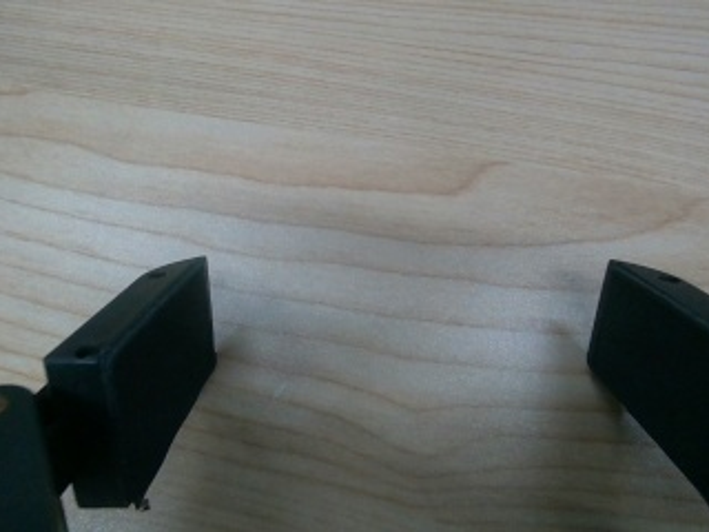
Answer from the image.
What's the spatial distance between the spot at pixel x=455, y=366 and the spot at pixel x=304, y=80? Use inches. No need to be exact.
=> 4 inches
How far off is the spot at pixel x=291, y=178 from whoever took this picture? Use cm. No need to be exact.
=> 13 centimetres
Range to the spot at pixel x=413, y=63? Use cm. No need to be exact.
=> 14 centimetres
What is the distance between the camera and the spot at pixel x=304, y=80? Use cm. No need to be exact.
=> 14 centimetres
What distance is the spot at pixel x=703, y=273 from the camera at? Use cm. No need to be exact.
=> 11 centimetres
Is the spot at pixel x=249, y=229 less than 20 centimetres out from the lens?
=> yes
